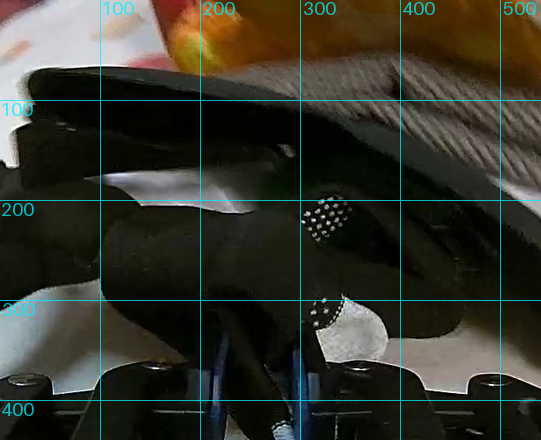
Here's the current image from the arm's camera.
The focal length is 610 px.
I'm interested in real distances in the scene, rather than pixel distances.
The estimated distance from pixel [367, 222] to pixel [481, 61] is 7 centimetres.
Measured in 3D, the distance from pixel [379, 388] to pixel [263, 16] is 18 centimetres.
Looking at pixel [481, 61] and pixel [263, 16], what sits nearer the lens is pixel [481, 61].
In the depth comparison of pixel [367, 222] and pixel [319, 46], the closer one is pixel [367, 222].
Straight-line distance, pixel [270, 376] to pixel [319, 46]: 15 centimetres.
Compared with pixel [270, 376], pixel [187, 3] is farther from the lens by 24 centimetres.
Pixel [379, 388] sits 9 centimetres from the camera.
